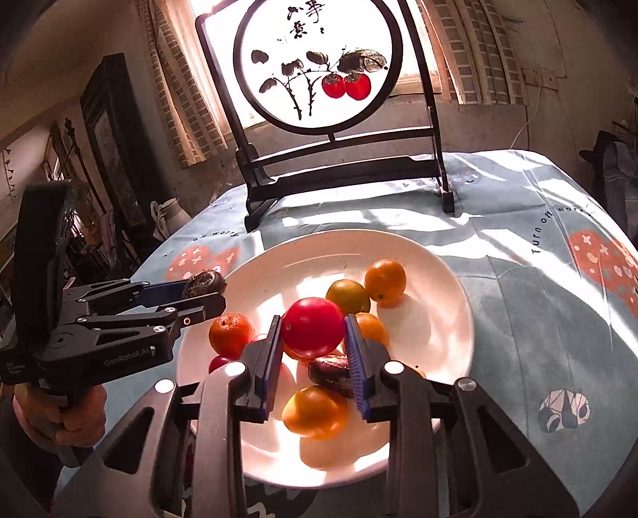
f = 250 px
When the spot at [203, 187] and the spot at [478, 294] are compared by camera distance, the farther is the spot at [203, 187].
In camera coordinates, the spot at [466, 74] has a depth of 0.471 metres.
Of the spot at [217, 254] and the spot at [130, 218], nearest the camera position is the spot at [217, 254].
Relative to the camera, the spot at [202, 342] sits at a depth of 0.218 metres.
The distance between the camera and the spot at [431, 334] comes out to 0.173 metres.
